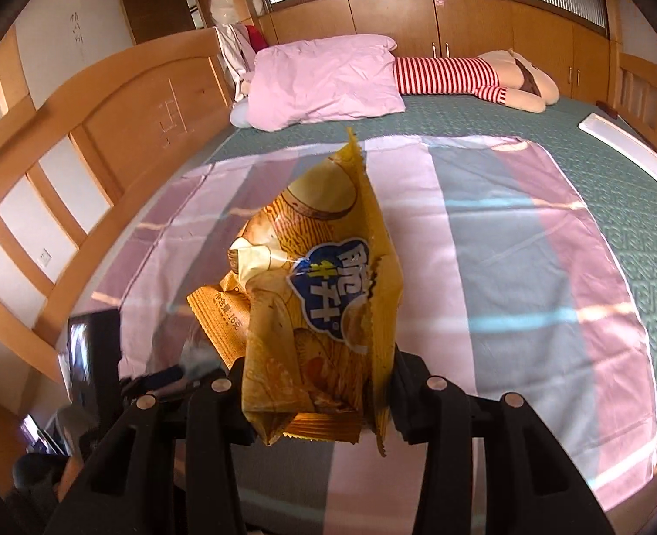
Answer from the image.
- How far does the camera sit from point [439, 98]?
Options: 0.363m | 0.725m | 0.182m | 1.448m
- 0.725m
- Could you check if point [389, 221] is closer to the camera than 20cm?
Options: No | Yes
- No
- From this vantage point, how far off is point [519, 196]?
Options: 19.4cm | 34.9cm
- 34.9cm
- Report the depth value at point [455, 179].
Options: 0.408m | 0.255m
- 0.408m
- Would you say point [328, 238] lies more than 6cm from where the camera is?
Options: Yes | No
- Yes
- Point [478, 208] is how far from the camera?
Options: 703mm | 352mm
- 352mm
